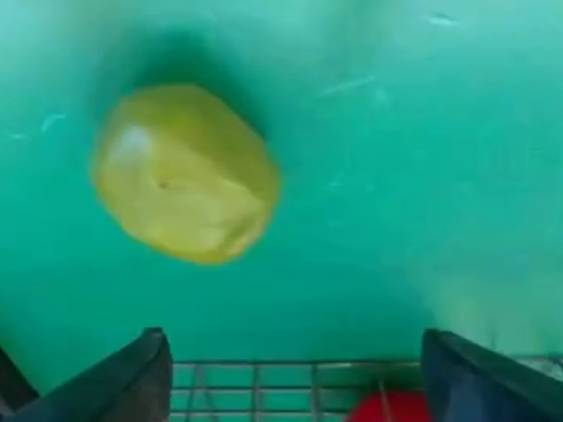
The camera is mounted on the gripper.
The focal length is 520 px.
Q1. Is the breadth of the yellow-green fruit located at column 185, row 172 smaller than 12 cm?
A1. yes

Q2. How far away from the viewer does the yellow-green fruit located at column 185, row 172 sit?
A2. 12.8 cm from the camera.

